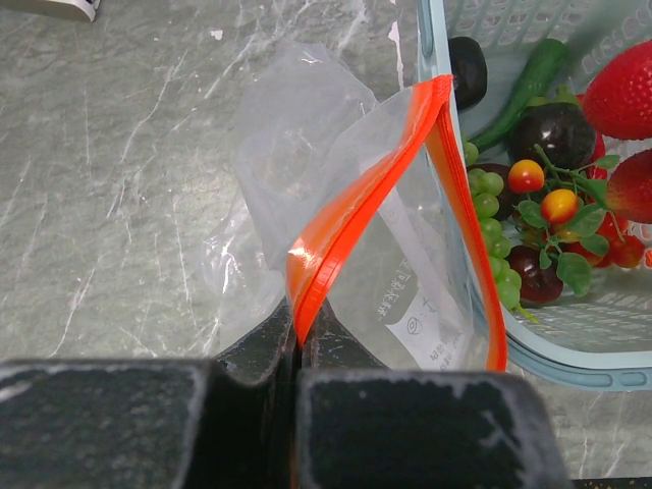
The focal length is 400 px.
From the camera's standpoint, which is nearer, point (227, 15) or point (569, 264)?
point (569, 264)

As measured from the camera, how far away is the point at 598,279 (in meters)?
0.336

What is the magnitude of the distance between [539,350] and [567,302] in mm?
183

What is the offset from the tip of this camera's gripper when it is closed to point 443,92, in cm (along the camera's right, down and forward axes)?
(3.5, -6.6, -2.7)

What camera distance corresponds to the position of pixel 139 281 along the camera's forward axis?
369 millimetres

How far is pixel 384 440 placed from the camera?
3.1cm

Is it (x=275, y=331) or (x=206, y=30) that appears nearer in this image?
(x=275, y=331)

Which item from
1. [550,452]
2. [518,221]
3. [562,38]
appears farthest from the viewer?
[562,38]

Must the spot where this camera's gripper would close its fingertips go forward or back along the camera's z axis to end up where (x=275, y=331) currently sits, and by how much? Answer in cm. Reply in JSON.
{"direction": "back", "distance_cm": 4.1}

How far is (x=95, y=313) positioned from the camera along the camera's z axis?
0.367 meters

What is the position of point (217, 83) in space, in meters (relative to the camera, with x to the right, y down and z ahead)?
(-0.106, -0.162, 0.392)

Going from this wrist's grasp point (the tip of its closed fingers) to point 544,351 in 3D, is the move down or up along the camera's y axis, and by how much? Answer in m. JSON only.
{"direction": "down", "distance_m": 0.028}

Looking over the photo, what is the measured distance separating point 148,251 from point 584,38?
1.415 ft

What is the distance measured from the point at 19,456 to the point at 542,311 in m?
0.342

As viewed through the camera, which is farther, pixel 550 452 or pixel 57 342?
pixel 57 342

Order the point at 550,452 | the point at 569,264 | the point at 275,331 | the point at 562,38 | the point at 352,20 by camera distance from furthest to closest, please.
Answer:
the point at 352,20
the point at 562,38
the point at 569,264
the point at 275,331
the point at 550,452

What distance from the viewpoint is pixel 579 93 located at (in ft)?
1.184

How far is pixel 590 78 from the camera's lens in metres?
0.348

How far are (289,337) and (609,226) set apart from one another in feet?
1.019

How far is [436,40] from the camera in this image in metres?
0.208

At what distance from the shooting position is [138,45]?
40.2 cm

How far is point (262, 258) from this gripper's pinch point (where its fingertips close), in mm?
227

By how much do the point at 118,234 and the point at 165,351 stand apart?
11.9cm

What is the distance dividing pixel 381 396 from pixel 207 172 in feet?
1.232

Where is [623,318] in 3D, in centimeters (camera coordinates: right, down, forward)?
(19.1, 4.5, 25.2)

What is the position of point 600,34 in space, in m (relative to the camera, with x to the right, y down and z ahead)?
(0.229, -0.177, 0.328)

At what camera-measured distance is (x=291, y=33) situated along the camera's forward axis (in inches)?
15.60
